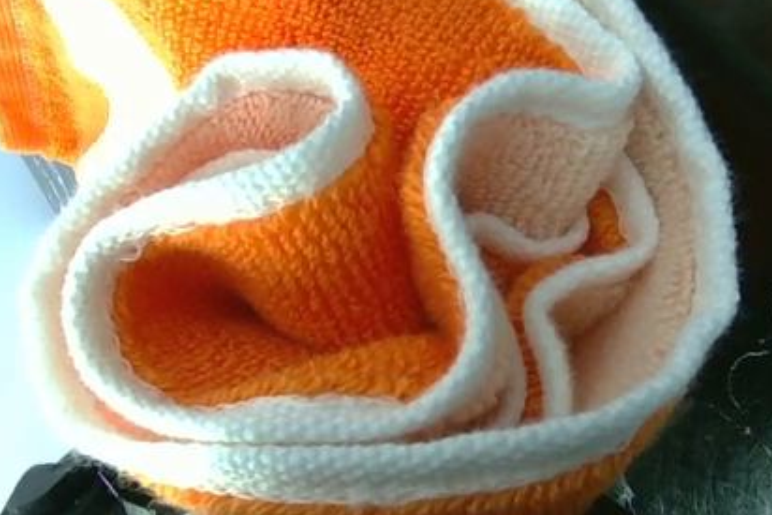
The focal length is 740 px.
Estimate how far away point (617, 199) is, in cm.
8.4
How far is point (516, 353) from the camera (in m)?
0.078
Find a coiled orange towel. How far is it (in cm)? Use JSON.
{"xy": [379, 283], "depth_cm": 7.7}
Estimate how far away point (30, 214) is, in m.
0.649
